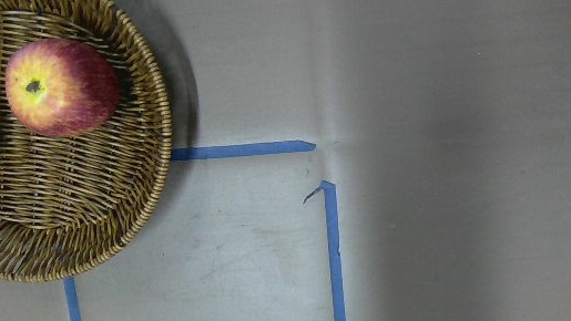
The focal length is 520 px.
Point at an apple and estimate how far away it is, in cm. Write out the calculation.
Pixel: (61, 85)
Edges: (62, 39), (62, 136)
Size in pixels = 136 - 39 = 97 px
Real size ~ 7.0 cm
Depth = focal length * real size / size in pixels = 520 * 7.0 / 97 = 37.5 cm
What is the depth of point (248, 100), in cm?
42.2
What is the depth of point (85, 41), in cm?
41.5
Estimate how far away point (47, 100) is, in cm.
36.6
